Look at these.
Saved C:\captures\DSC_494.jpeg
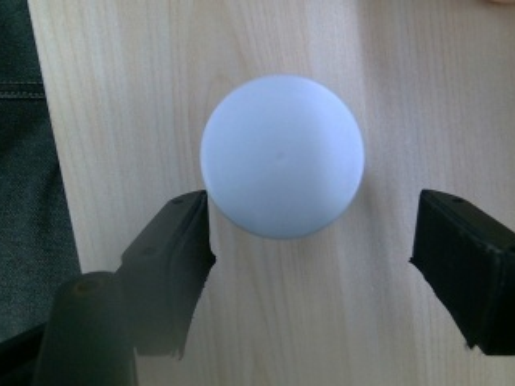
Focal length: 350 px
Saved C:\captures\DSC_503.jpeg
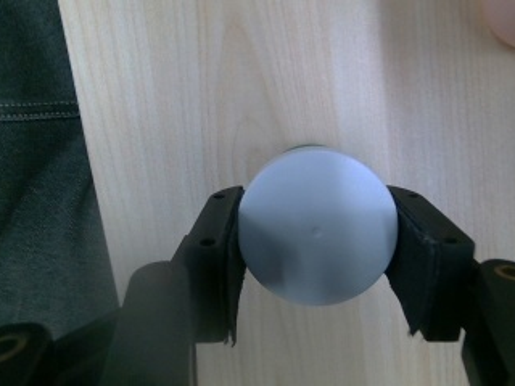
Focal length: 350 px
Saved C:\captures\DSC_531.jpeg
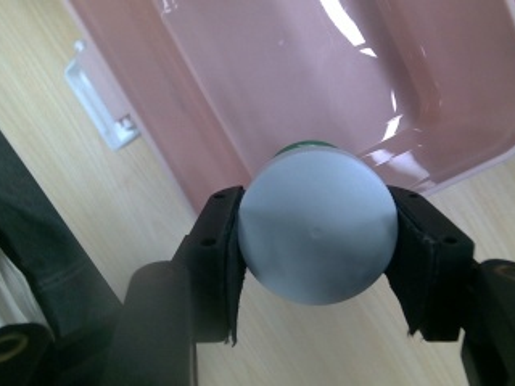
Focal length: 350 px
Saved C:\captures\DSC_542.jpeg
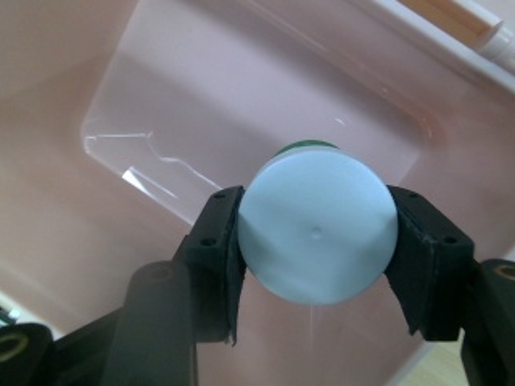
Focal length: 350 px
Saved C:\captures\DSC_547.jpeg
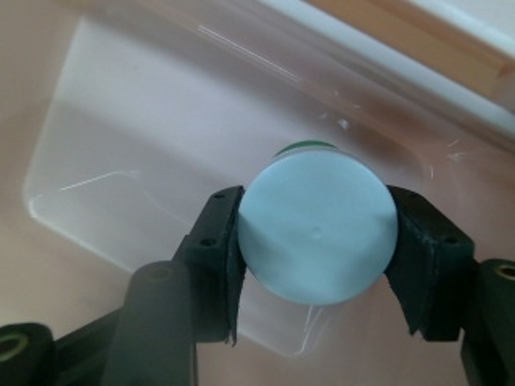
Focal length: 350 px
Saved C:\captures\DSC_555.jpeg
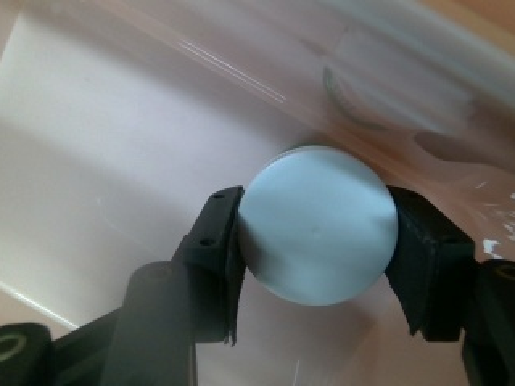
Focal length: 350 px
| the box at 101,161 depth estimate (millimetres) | 161 |
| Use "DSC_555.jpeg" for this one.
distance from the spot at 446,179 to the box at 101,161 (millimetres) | 150 |
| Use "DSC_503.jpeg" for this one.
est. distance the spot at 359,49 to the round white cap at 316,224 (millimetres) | 90 |
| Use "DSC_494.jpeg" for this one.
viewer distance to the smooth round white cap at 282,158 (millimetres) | 83 |
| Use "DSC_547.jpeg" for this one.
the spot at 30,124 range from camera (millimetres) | 203 |
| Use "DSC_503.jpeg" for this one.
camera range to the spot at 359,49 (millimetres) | 132 |
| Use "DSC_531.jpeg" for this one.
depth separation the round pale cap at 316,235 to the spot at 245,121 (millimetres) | 195 |
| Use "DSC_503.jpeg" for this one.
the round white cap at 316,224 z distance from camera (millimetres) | 73 |
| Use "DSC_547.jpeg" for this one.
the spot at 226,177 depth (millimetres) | 196 |
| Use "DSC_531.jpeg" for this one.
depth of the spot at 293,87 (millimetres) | 263 |
